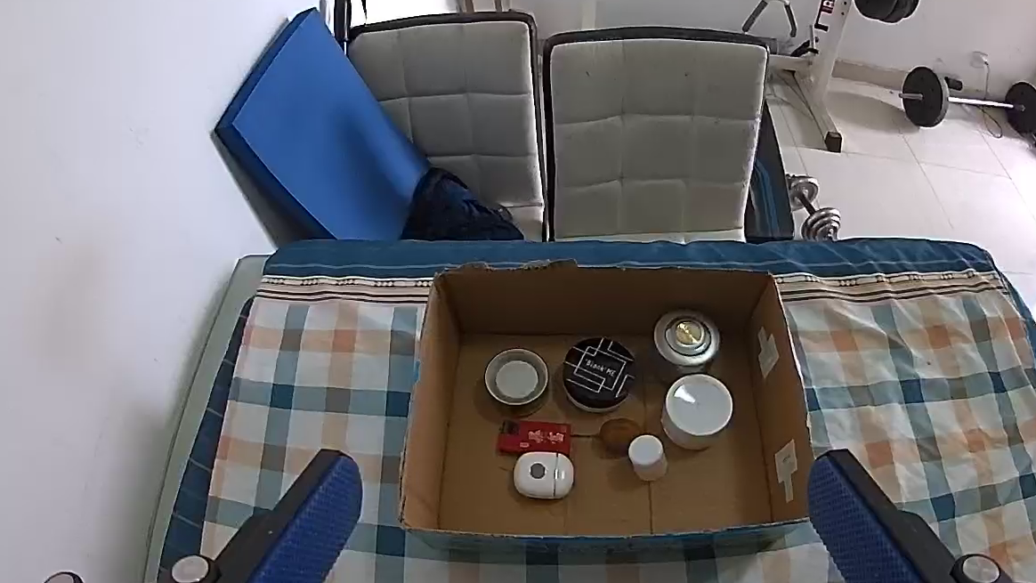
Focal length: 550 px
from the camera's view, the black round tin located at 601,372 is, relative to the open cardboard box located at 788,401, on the left.
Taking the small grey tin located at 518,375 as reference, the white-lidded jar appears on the right side in the photo.
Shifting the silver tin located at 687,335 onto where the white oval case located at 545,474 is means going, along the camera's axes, 5.5 inches to the left, 5.0 inches down and 2.0 inches back.
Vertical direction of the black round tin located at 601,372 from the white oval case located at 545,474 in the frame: up
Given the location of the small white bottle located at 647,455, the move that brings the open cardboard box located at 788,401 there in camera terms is 5.1 inches to the left, 1.9 inches down and 0.4 inches forward.
